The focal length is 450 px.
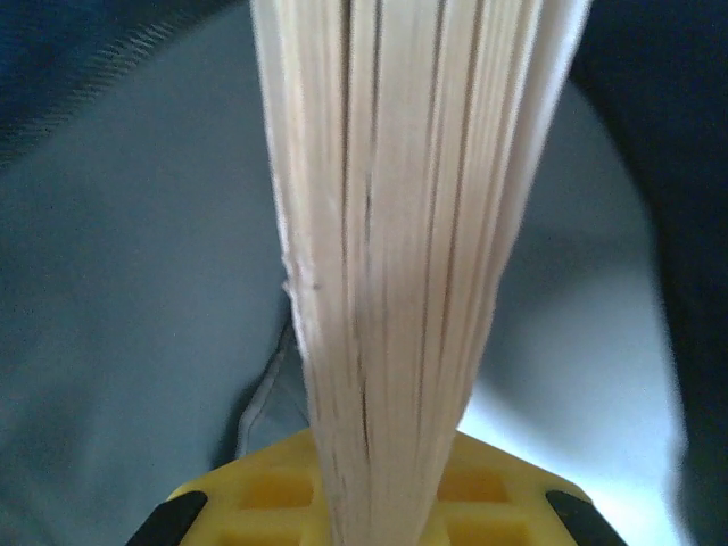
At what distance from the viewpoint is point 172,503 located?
2.40 inches

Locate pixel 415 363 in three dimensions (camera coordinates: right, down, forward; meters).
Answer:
(0.007, 0.011, 0.058)

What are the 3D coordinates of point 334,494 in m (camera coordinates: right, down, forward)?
(-0.004, 0.030, 0.062)

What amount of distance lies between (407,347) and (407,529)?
22 mm

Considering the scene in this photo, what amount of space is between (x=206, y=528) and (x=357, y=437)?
0.02 meters

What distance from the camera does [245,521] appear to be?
5.7 cm

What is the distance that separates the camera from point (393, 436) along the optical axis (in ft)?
0.20

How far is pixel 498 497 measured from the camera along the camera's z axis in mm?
62

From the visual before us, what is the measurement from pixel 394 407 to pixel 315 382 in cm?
1.1

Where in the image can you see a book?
(398, 228)

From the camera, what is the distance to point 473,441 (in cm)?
7.7

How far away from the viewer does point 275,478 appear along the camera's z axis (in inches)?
2.70

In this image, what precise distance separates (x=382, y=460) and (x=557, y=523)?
0.02 meters

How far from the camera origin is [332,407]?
59mm

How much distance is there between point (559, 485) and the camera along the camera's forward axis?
6.3 centimetres
